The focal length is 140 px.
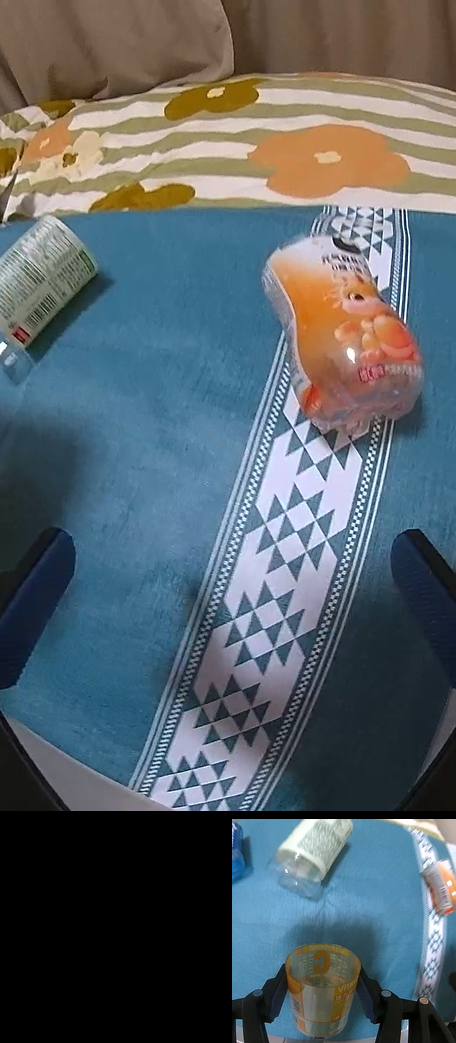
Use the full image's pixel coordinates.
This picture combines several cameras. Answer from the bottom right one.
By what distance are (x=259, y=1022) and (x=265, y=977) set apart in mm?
128

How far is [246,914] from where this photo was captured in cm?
14.8

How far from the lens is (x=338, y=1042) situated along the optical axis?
0.17 metres

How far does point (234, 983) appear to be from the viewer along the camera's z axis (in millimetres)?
140

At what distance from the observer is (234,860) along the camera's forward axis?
0.358 feet

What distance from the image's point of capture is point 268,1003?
0.06m

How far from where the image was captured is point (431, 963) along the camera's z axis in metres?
0.20

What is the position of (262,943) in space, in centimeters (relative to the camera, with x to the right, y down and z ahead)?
(-10.5, 1.6, 15.2)

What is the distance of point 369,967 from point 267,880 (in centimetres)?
18.4

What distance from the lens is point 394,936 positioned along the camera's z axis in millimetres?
188

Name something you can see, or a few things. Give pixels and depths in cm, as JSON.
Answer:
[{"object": "teal patterned cloth", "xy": [257, 929], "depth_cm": 15.1}, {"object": "pale printed label", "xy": [313, 852], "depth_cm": 11.0}]

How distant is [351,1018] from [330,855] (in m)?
0.22

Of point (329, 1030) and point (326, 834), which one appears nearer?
point (329, 1030)

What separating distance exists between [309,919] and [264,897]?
0.07 metres

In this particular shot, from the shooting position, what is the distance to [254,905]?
0.15m

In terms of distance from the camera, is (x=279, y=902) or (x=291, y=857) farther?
(x=279, y=902)

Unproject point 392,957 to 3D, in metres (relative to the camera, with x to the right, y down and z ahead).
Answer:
(0.072, 0.038, 0.188)

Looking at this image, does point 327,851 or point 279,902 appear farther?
point 279,902
